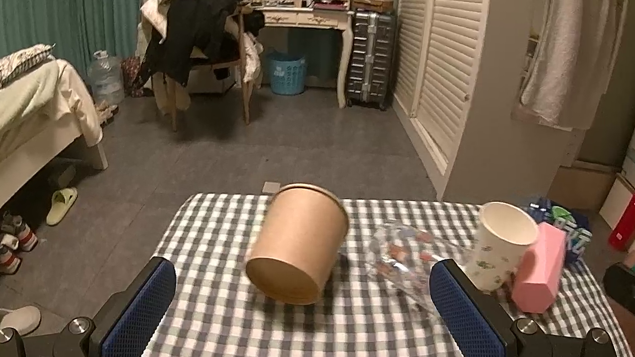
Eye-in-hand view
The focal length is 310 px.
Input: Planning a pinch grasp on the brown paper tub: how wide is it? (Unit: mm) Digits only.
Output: 75
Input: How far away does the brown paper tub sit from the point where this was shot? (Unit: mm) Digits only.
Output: 259
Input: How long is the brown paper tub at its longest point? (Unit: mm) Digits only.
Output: 120
